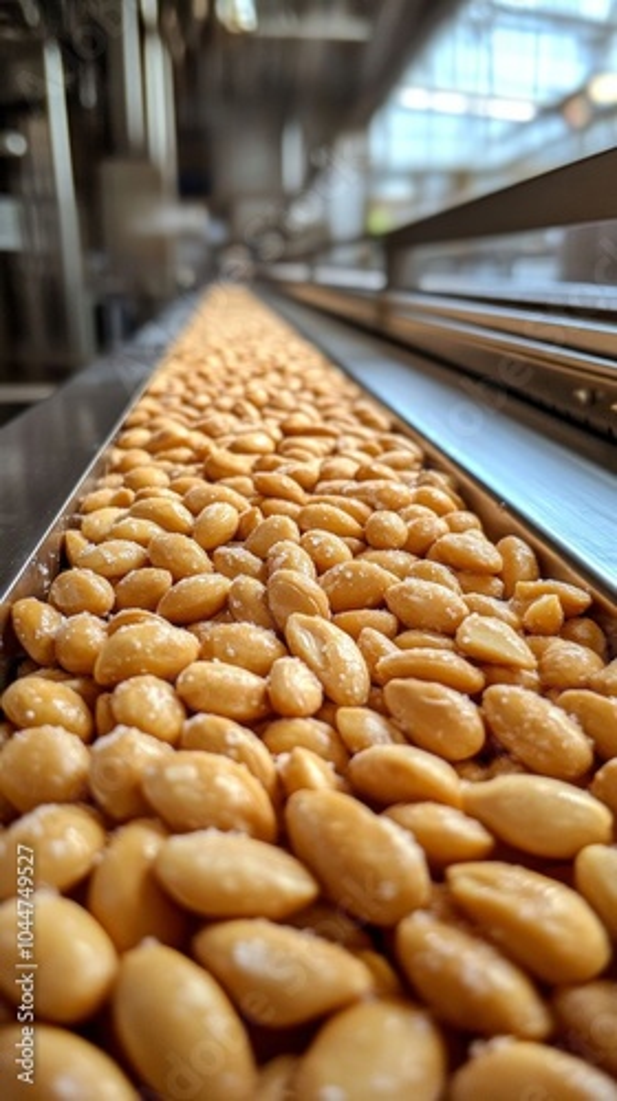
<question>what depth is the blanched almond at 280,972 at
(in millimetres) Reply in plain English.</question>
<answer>The distance from the camera to the blanched almond at 280,972 is 114 mm.</answer>
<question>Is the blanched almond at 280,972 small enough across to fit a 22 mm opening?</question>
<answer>yes</answer>
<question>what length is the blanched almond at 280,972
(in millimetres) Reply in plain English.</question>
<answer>The length of the blanched almond at 280,972 is about 19 mm.</answer>
